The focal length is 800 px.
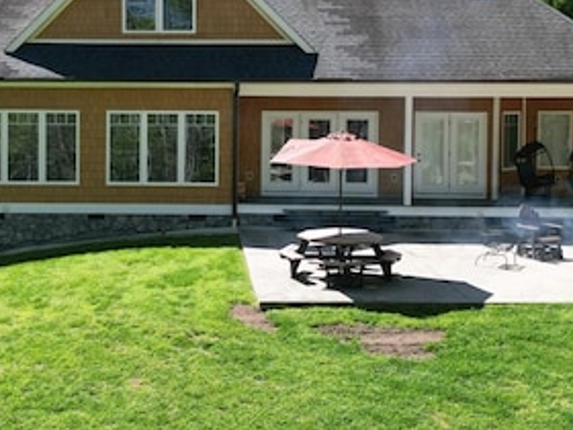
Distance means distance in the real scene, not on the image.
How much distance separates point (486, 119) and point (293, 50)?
4707mm

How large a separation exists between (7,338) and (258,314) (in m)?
3.20

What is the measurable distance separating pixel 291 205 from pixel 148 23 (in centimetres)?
496

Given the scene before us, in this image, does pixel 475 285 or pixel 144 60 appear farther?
pixel 144 60

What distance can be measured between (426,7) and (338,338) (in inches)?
447

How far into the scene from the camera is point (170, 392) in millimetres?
8440

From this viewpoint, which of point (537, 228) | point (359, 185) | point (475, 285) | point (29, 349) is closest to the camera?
point (29, 349)

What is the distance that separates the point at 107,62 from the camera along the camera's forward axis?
16159 millimetres

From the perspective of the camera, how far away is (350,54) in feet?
56.4

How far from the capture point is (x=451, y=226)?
1684cm

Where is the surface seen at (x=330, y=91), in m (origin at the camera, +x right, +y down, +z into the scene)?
(0.90, -2.59, 16.69)

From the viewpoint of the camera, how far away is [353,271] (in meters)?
11.9

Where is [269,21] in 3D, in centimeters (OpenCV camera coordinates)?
(-37, -414, 1684)

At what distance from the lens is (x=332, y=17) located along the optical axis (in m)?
18.3

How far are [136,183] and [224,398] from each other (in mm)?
8845

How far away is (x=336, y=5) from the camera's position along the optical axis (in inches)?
737

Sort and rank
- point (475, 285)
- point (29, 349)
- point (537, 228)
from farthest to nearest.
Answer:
point (537, 228), point (475, 285), point (29, 349)

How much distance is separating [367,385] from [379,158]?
3862 mm

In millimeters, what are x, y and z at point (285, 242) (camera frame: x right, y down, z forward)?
(-48, 474, 14722)

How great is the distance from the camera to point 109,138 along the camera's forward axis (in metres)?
16.3

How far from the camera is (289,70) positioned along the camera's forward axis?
16.5 metres

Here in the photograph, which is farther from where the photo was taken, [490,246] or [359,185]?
[359,185]

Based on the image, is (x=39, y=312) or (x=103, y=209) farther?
(x=103, y=209)
